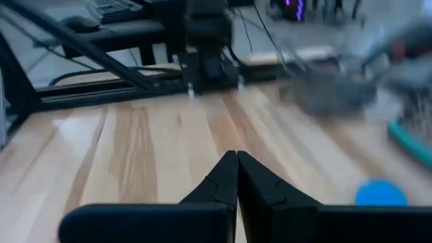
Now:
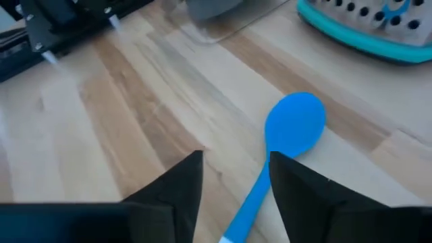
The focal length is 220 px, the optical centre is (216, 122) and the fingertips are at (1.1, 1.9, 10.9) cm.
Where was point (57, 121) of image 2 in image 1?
[190, 134]
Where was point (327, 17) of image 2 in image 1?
[413, 140]
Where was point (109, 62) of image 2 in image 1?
[232, 112]
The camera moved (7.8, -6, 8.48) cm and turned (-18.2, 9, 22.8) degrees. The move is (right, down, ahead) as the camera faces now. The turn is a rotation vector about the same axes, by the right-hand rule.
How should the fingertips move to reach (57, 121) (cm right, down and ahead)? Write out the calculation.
In image 1: (190, 134)
Lens distortion: small
With the camera's turn undone = (190, 134) rotated by (18.2, -9, -22.8) degrees = (146, 81)
Shift in x = 146 - 57 = 89 px
Pixels from centre = 146 - 216 = -70 px
Depth = (focal length × move right - pixels from centre × move ahead) / shift = (220 × 7.8 - (-70) × 8.48) / 89 = (1716 - (-593.6)) / 89 = 2309.6 / 89 = 26.0 cm
Right of the camera ≈ -19.1 cm
Down from the camera ≈ -0.2 cm
From the fingertips = (right, down, depth) - fingertips = (-19.1, -0.2, 26.0) - (1.1, 1.9, 10.9) = (-20.2, -2.1, 15.1) cm
If I closed now, would that point be between the fingertips? no
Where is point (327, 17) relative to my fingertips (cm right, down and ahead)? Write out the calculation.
In image 1: (413, 140)
Lens distortion: small, but the point shifts too little to triangulate reliably
Depth by eye ≈ 22.2 cm
Right of the camera = (x - centre x) × depth / focal length = (327 - 216) × 22.2 / 220 = 11.2 cm
Down from the camera = (y - centre y) × depth / focal length = (17 - 122) × 22.2 / 220 = -10.6 cm
From the fingertips = (right, down, depth) - fingertips = (11.2, -10.6, 22.2) - (1.1, 1.9, 10.9) = (10.1, -12.5, 11.3) cm
If I closed now, would that point be between the fingertips? no
